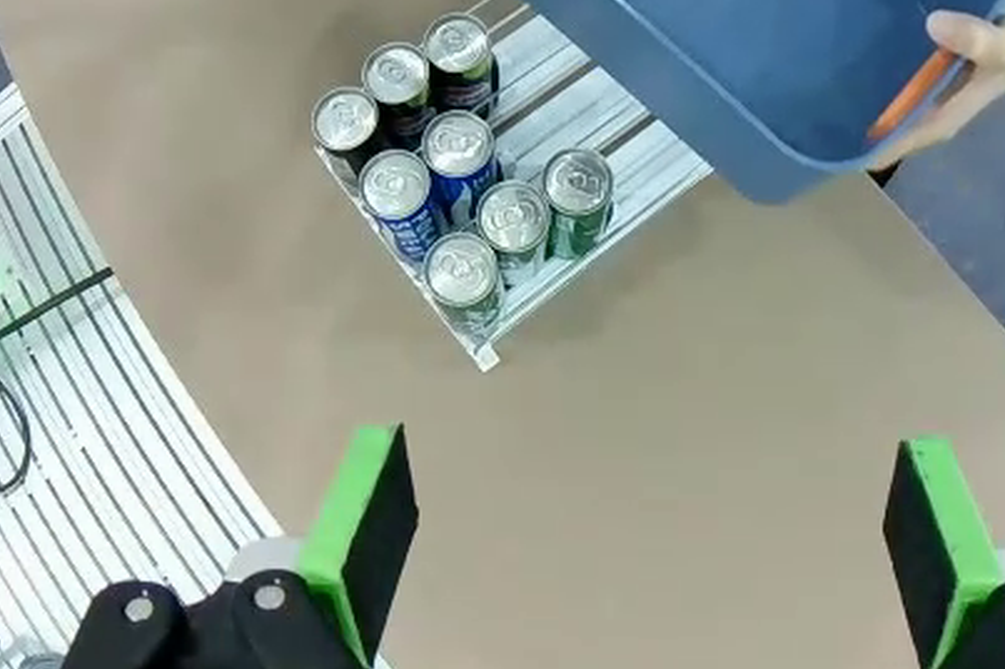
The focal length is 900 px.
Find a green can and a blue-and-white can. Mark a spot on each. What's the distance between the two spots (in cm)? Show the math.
Green can: at (457, 268), depth ≈ 60.8 cm
Blue-and-white can: at (397, 185), depth ≈ 62.0 cm
Gap across the image ≈ 7.3 cm
Depth gap = 62.0 - 60.8 = 1.2 cm
Total distance = √(gap across the image² + depth gap²) = √(7.3² + 1.2²) = 7.4 cm
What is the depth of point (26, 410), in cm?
79.4
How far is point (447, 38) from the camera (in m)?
0.678
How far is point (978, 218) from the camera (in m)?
1.786
